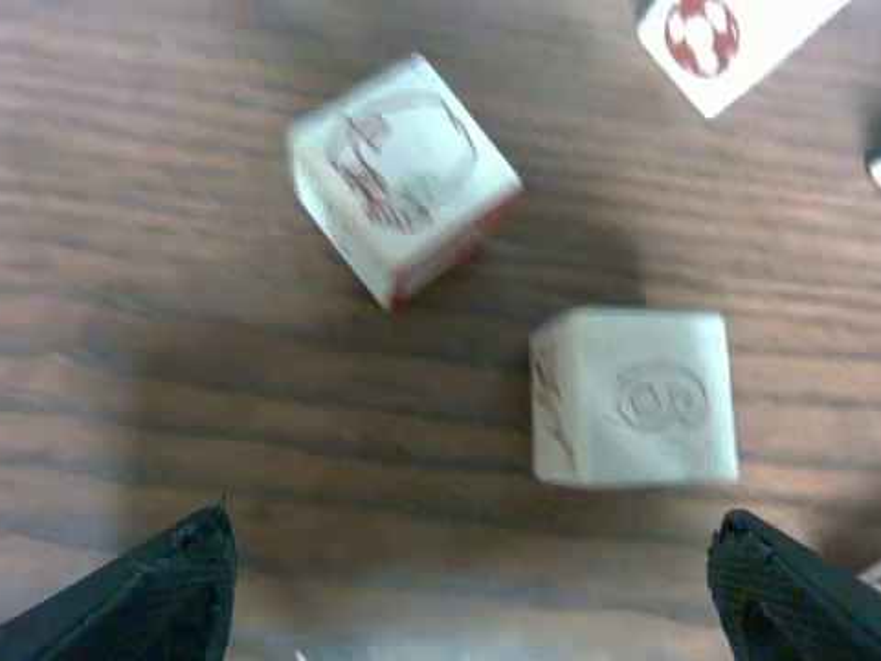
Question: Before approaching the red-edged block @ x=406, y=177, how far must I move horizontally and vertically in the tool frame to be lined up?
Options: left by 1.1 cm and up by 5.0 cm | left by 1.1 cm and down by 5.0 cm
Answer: left by 1.1 cm and up by 5.0 cm

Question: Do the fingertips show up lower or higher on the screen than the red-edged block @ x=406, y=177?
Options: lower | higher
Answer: lower

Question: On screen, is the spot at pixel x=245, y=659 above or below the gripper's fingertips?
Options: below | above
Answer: below

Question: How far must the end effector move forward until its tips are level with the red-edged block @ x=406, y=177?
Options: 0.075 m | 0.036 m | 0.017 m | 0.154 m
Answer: 0.036 m

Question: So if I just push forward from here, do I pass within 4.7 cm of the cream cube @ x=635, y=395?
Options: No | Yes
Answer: Yes

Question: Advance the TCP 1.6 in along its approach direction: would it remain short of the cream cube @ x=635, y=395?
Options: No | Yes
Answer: No

